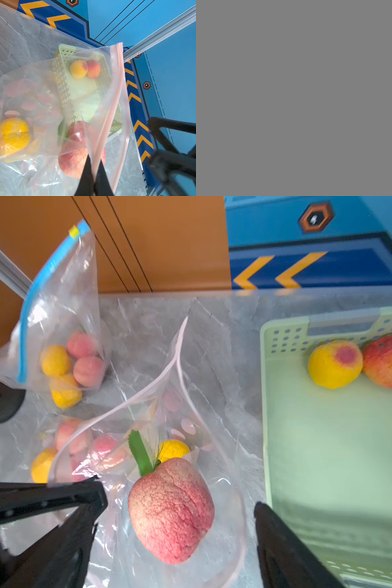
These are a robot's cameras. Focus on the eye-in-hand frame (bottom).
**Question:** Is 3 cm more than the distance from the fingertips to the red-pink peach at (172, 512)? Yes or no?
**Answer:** No.

